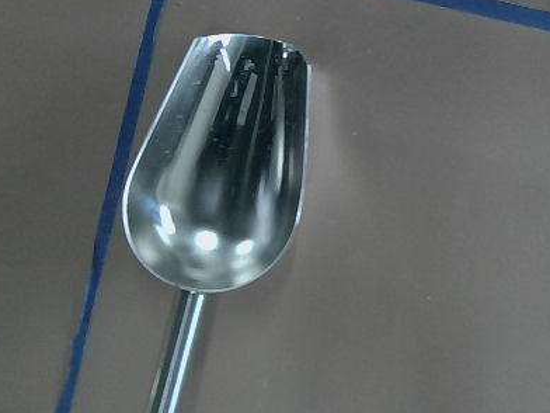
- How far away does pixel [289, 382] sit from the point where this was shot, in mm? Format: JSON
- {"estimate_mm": 393}
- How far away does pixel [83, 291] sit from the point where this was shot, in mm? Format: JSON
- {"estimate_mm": 423}
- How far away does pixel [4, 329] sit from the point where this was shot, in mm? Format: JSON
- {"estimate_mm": 439}
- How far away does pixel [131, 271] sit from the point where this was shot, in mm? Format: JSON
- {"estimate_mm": 414}
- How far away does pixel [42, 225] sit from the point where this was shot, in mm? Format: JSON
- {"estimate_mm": 428}
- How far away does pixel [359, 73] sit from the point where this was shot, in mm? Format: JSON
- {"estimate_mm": 369}
